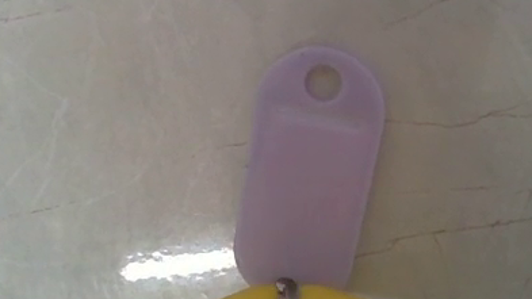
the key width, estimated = 0.9 in
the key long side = 1.7 in
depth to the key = 3.7 in
